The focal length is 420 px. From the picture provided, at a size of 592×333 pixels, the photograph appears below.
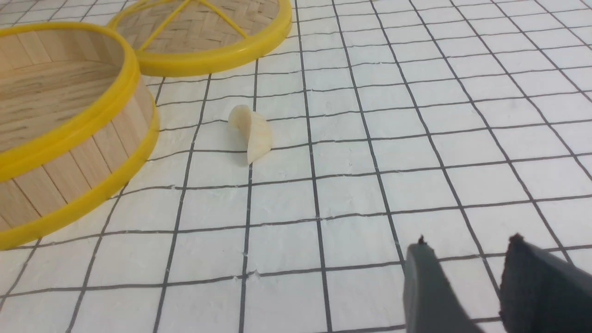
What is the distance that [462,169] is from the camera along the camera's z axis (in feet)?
1.00

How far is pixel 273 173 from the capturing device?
1.042 feet

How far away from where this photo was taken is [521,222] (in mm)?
265

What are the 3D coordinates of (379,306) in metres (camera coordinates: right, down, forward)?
(0.041, 0.073, 0.232)

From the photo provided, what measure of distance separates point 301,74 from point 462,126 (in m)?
0.17

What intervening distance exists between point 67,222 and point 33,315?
7.1 centimetres

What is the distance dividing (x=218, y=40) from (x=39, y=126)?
18.9 cm

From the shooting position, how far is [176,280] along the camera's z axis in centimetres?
25.5

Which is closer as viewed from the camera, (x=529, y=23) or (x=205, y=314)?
(x=205, y=314)

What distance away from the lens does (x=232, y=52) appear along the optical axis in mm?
434

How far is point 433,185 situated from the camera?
295mm

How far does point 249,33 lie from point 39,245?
0.29m

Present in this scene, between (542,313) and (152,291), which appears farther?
(152,291)

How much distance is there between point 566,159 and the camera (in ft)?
0.99

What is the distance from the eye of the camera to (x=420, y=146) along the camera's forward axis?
1.070 ft

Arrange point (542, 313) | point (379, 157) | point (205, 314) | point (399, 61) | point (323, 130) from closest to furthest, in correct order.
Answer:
point (542, 313) < point (205, 314) < point (379, 157) < point (323, 130) < point (399, 61)

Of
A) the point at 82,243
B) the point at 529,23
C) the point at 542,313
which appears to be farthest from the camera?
the point at 529,23

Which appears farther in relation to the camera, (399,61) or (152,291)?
(399,61)

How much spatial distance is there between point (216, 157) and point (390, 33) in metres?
0.26

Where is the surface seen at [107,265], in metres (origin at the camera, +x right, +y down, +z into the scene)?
(-0.125, 0.058, 0.267)

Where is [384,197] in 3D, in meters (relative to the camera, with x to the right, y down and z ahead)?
(0.055, 0.016, 0.290)

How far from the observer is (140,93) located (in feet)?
1.11

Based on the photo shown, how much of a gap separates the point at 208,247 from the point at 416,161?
0.16 meters
